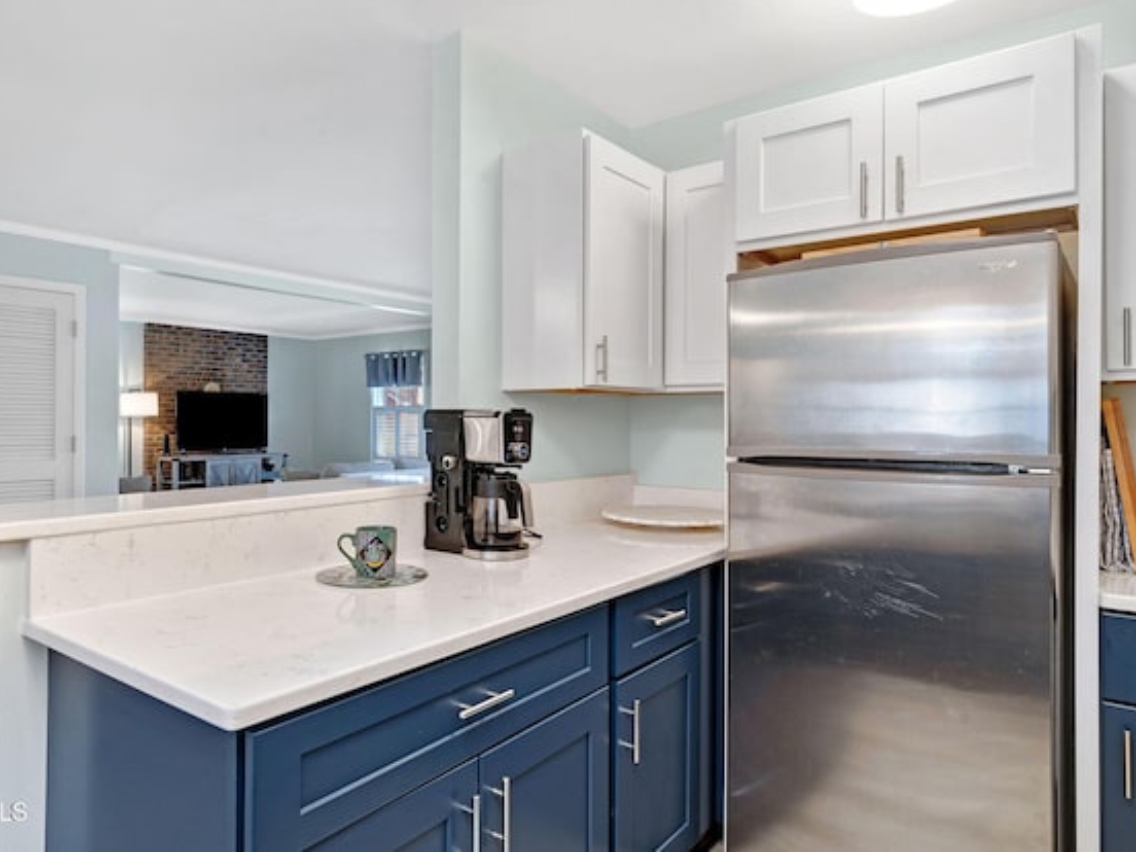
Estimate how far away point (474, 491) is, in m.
1.99
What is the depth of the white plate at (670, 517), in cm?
245.6
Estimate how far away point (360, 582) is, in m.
1.70
